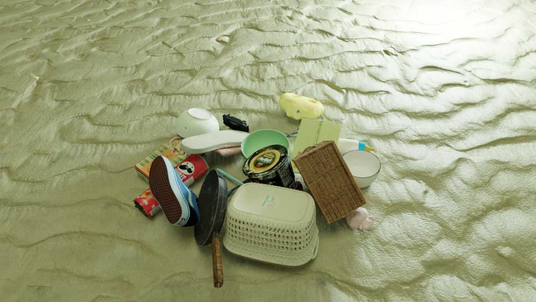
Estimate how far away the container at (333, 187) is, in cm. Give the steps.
Edge pixels: (310, 146), (347, 215)
True span across the view ~ 20.6 cm
Span in pixels = sqrt((347 - 310)**2 + (215 - 146)**2) = 78 px
Focal length ~ 380 px
Distance from the camera = focal length * true span / span in pixels = 380 * 20.6 / 78 = 100.4 cm
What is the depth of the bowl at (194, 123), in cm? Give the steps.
Edge pixels: (174, 128), (217, 119)
True span across the view ~ 14.7 cm
Span in pixels = sqrt((217 - 174)**2 + (128 - 119)**2) = 44 px
Distance from the camera = focal length * true span / span in pixels = 380 * 14.7 / 44 = 127.0 cm
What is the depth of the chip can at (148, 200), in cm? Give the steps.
Edge pixels: (139, 210), (203, 159)
True span across the view ~ 24.3 cm
Span in pixels = sqrt((203 - 139)**2 + (210 - 159)**2) = 82 px
Distance from the camera = focal length * true span / span in pixels = 380 * 24.3 / 82 = 112.6 cm
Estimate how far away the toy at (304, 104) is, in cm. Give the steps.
Edge pixels: (278, 101), (322, 113)
True span across the view ~ 16.3 cm
Span in pixels = sqrt((322 - 278)**2 + (113 - 101)**2) = 46 px
Distance from the camera = focal length * true span / span in pixels = 380 * 16.3 / 46 = 134.7 cm
